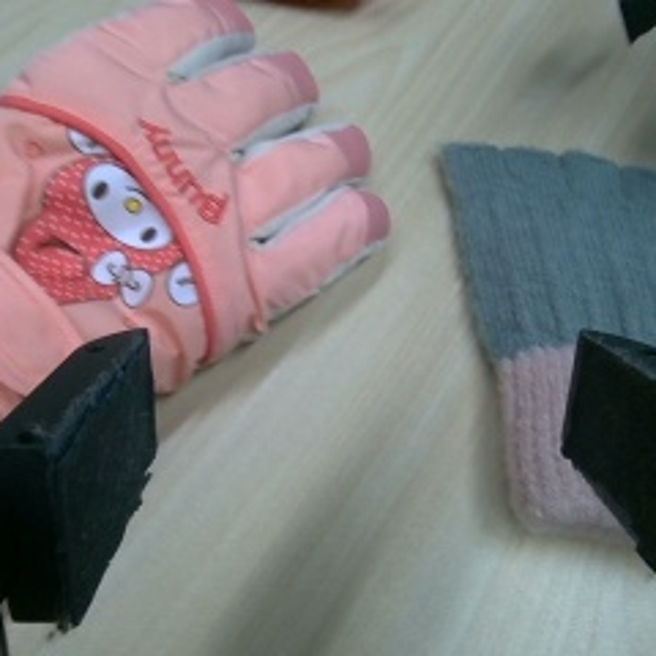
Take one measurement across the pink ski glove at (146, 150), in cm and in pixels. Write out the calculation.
True size ≈ 9.8 cm
Opposite edges: (50, 53), (297, 304)
Size in pixels = √((297 − 50)² + (304 − 53)²) = 352 px
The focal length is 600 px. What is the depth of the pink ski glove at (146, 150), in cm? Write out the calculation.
Distance from the camera = focal length × true size ÷ size in pixels = 600 × 9.8 ÷ 352 = 16.7 cm
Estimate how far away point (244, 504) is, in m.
0.159
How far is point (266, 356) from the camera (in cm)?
18.4
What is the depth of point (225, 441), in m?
0.168
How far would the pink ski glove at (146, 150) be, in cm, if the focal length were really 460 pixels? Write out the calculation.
Distance from the camera = focal length × true size ÷ size in pixels = 460 × 9.8 ÷ 352 = 12.8 cm
